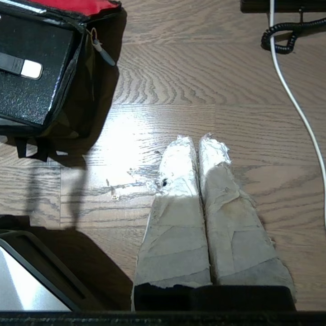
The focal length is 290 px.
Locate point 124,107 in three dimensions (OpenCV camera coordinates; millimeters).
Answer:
(-80, -116, 620)

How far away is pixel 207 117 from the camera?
0.608 meters

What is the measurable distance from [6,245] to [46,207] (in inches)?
10.50

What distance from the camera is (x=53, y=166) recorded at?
618 mm

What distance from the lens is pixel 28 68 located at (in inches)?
18.60

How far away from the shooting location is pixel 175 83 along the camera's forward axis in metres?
0.618

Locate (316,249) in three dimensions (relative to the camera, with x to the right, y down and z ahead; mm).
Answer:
(311, 176, 581)

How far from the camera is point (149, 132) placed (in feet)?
2.010

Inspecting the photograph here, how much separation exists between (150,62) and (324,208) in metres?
0.472

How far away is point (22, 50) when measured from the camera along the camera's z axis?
48.2cm

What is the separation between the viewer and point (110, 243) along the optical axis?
0.600 meters

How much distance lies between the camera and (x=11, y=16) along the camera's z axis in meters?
0.491

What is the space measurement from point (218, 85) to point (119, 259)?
1.357ft

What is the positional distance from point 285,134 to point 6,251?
53.1 cm

